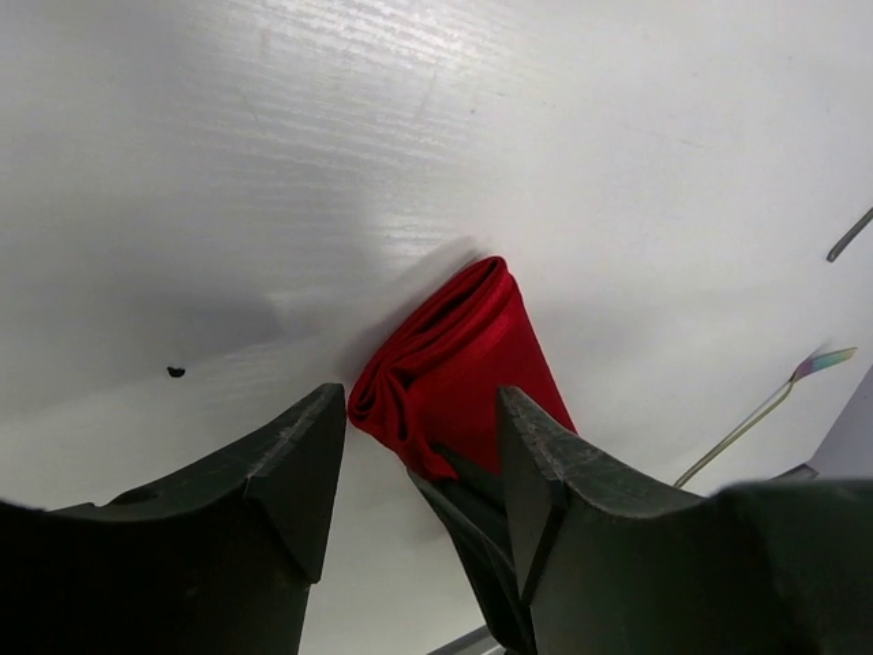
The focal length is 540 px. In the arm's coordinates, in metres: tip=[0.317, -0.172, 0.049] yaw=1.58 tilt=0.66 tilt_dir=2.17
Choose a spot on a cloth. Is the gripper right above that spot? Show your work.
Cloth: pixel (426, 392)
Going straight down, the gripper lands at: (357, 331)
Error right in the picture ≈ 0.016 m
Error up in the picture ≈ -0.021 m
Picture right, in the arm's axes = (cos(yaw), sin(yaw)) = (cos(1.58), sin(1.58)) = (-0.009, 1.000)
Picture up, in the arm's axes = (-sin(yaw), cos(yaw)) = (-1.000, -0.009)
Move = error right × picture right + error up × picture up = 0.016 × (-0.009, 1.000) + (-0.021) × (-1.000, -0.009) = (0.021, 0.016) m
Goal = tip + move = (0.317, -0.172) + (0.021, 0.016) = (0.338, -0.156) m
Distance to move = √(0.021² + 0.016²) = 0.026 m
Lined up (within 0.02 m)? 0.026 ≥ 0.02, so no
